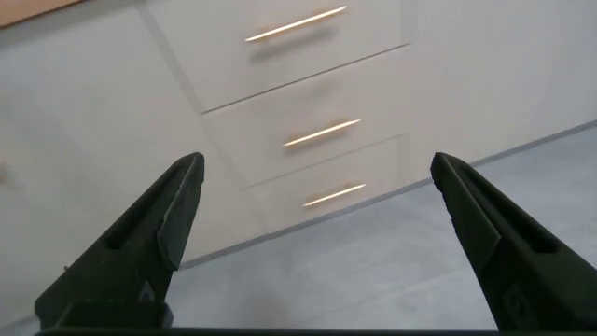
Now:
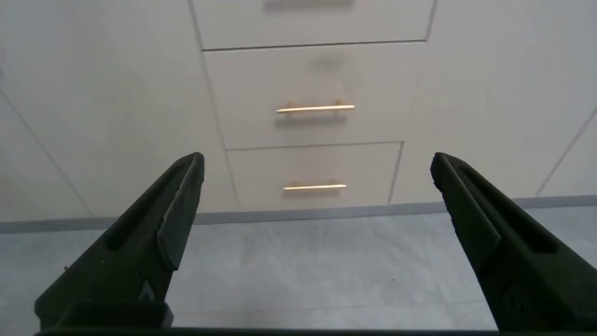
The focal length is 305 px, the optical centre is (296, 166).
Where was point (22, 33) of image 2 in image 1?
[32, 150]
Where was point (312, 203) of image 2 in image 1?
[331, 207]
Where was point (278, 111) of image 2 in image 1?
[285, 145]
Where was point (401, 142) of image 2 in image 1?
[401, 134]
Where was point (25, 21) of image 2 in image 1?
[33, 139]
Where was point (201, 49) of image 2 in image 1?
[200, 112]
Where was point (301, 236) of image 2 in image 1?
[331, 239]
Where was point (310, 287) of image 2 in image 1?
[353, 285]
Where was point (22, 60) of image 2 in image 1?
[38, 172]
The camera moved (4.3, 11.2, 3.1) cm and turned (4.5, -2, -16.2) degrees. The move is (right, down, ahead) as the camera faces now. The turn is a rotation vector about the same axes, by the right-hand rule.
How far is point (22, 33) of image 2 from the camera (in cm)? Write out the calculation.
Same point in image 1: (32, 150)
Lens distortion: small
Corrected for the turn = (32, 150) rotated by (-4.5, 2, 16.2) degrees = (63, 105)
Parallax in y = 105 - 33 = 72 px
Pixels from centre = 105 - 166 = -61 px
Depth = (focal length * move down - pixels from centre * move ahead) / parallax = (305 * 11.2 - (-61) * 3.1) / 72 = (3416 - (-189.1)) / 72 = 3605.1 / 72 = 50.1 cm
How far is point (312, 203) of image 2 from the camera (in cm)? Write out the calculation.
Same point in image 1: (331, 207)
Lens distortion: small
Corrected for the turn = (331, 207) rotated by (-4.5, 2, 16.2) degrees = (326, 241)
Parallax in y = 241 - 203 = 38 px
Pixels from centre = 241 - 166 = 75 px
Depth = (focal length * move down - pixels from centre * move ahead) / parallax = (305 * 11.2 - 75 * 3.1) / 38 = (3416 - 232.5) / 38 = 3183.5 / 38 = 83.8 cm
